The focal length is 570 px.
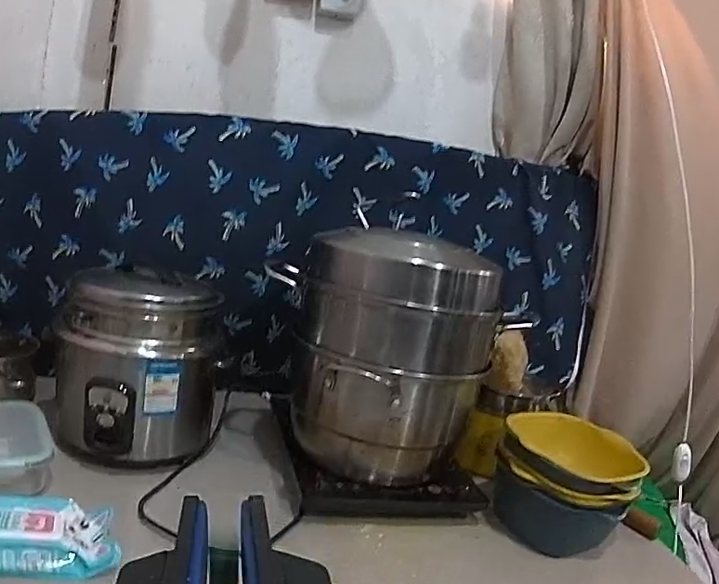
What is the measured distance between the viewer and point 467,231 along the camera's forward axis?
1116 millimetres

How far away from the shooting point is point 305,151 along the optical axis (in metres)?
0.99

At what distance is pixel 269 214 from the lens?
995mm

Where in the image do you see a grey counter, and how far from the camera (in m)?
(409,577), 0.623 m

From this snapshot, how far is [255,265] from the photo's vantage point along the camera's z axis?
1009 millimetres

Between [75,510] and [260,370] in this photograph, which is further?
[260,370]

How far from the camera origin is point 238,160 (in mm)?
962

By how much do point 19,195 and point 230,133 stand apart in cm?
39.4

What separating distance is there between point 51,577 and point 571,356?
3.209 ft

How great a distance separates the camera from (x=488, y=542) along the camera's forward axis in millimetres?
737

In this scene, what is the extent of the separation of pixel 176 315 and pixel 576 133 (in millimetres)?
895

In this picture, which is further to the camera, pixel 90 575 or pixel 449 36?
pixel 449 36

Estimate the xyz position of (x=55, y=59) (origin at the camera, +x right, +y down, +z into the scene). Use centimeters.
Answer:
(-55.8, -47.5, 93.5)

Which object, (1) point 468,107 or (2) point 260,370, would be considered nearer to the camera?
(2) point 260,370

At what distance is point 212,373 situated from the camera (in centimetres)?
79.3

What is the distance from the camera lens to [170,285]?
30.25 inches

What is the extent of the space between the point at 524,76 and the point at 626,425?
0.76m

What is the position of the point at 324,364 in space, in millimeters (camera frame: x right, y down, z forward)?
(-45, 94, 740)
